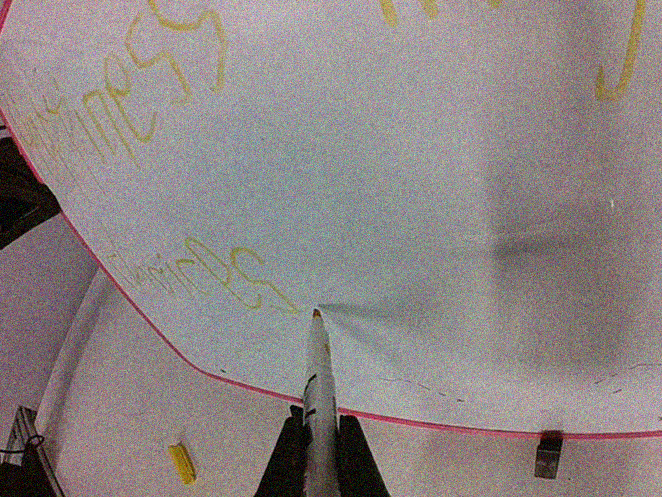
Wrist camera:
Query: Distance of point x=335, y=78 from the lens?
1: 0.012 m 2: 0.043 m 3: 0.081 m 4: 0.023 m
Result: 3
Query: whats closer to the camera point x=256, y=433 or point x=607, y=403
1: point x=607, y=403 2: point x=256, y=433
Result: 1
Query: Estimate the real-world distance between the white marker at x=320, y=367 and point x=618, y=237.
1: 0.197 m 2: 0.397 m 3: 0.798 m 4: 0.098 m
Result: 4
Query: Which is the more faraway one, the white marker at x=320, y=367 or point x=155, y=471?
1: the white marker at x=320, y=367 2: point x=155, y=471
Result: 2
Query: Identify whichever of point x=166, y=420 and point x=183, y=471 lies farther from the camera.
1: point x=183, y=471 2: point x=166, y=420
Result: 2
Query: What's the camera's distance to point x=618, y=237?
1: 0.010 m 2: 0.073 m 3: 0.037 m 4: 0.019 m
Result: 2
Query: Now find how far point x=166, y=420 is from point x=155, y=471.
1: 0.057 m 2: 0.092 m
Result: 1
